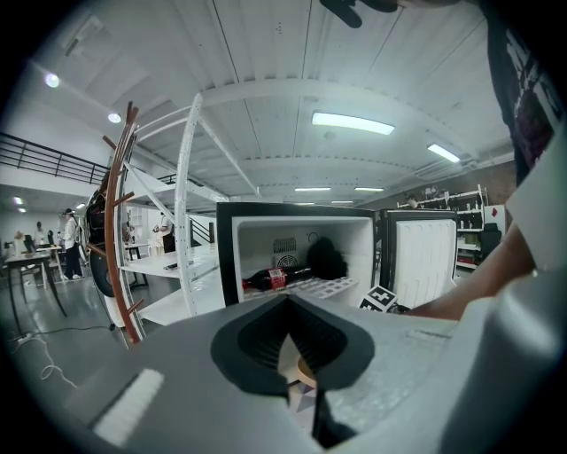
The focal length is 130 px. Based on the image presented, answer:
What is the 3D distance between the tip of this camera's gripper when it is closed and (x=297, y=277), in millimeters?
305

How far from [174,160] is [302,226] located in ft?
4.35

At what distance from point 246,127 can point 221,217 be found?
8.112 ft

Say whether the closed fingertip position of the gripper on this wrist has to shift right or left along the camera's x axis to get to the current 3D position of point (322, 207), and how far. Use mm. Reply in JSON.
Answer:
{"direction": "right", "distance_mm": 70}

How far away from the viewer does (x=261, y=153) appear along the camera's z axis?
9.310 ft

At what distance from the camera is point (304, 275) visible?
0.41 m

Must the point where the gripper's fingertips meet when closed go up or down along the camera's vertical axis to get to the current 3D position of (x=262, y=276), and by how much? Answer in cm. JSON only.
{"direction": "down", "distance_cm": 8.1}

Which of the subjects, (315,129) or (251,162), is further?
(251,162)

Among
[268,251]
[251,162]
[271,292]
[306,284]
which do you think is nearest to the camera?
[271,292]

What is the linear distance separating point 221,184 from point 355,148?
9.410ft

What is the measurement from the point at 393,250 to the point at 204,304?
4.112ft

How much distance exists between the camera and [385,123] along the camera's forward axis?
4.096 ft

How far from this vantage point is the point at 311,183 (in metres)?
4.57

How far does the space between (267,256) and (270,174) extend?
3.84m

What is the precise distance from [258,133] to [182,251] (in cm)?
241.7

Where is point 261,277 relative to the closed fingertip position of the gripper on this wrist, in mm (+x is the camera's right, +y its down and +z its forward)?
(-69, 83, 241)

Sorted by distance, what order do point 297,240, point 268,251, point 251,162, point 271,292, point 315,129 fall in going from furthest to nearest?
point 251,162 → point 315,129 → point 297,240 → point 268,251 → point 271,292

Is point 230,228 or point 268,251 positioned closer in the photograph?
point 230,228

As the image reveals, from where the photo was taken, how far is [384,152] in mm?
2473

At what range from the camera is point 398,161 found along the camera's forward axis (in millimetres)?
2793

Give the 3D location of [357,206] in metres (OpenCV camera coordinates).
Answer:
(3.034, -0.886, 5.079)

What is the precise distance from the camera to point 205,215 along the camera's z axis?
164.3 cm

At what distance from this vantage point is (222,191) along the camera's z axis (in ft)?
6.90

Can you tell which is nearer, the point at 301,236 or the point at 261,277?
the point at 261,277

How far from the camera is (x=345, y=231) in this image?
0.43 metres

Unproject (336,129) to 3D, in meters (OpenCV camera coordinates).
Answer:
(0.932, -1.749, 1.986)

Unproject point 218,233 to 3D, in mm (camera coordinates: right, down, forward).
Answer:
(-95, 9, 181)
